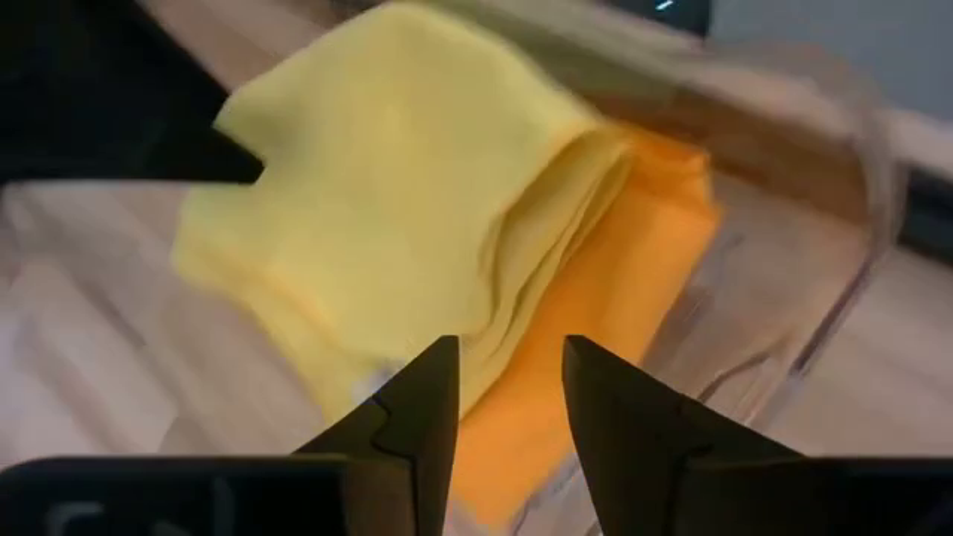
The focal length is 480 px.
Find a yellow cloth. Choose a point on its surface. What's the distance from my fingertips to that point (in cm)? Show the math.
Where the fingertips would meet: pixel (518, 352), depth ≈ 10.9 cm
Yellow cloth: pixel (444, 176), depth ≈ 17.7 cm
Forward = object depth - fingertip depth = 17.7 - 10.9 = 6.8 cm
Right of the fingertips ≈ -2.0 cm
Down from the fingertips ≈ -5.3 cm
Distance = √(forward² + right² + down²) = √(6.8² + (-2.0)² + (-5.3)²) = 8.9 cm
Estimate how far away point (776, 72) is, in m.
0.174
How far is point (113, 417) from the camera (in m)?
0.304
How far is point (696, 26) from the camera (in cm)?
18.9
